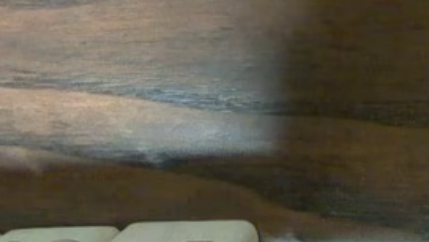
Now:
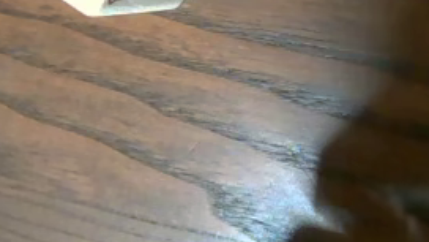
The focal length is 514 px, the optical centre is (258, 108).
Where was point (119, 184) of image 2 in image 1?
out of view
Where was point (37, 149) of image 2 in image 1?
out of view
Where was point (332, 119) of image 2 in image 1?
out of view
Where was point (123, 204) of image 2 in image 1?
out of view
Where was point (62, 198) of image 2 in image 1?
out of view
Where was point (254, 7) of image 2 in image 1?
out of view
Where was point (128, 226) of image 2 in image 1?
out of view
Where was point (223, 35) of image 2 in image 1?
out of view
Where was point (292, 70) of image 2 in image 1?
out of view
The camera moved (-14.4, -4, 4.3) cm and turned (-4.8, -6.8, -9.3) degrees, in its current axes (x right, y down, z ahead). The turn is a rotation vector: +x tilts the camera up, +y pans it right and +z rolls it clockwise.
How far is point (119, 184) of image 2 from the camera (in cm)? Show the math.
In image 1: out of view, so can't triangulate
Estimated depth ~ 13.4 cm
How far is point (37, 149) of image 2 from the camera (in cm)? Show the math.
In image 1: out of view, so can't triangulate
Estimated depth ~ 14.2 cm
